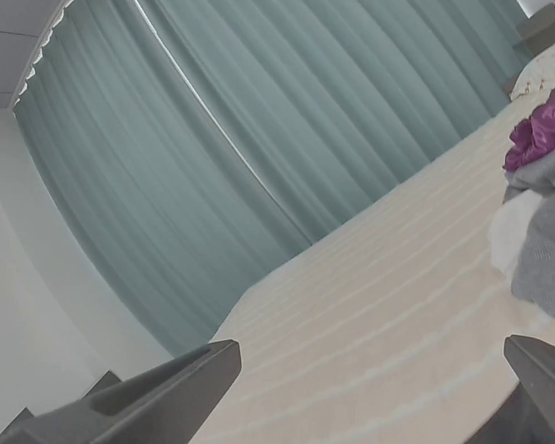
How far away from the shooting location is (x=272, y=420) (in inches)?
15.51

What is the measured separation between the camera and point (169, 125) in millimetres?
1690

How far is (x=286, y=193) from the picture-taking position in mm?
1572

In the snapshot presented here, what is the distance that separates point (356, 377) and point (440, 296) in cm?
15.5

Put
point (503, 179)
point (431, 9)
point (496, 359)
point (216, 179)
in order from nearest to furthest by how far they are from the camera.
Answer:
point (496, 359) → point (503, 179) → point (431, 9) → point (216, 179)

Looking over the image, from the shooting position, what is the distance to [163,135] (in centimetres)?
172.0

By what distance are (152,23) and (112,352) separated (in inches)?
86.93

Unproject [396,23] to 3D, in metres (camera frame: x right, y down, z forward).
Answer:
(0.518, -0.965, 1.130)

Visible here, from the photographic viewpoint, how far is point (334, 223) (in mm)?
1538

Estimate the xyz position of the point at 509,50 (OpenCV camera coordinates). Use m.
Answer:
(1.133, -0.894, 1.007)

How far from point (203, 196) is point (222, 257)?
1.258ft

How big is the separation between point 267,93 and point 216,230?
0.840 meters

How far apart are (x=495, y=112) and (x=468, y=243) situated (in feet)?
4.005

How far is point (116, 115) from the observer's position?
180.7 centimetres

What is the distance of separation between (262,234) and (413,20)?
54.74 inches

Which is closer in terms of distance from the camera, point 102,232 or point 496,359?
point 496,359

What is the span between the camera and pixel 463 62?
1.091 metres

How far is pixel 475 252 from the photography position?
35.1 cm

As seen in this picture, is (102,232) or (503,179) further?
(102,232)

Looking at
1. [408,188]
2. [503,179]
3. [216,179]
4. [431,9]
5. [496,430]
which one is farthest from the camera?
[216,179]

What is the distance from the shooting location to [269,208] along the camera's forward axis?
1631 mm

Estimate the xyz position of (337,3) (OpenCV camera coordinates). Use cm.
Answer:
(23.5, -107.6, 118.9)

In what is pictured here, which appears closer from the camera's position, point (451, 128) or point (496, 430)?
point (496, 430)
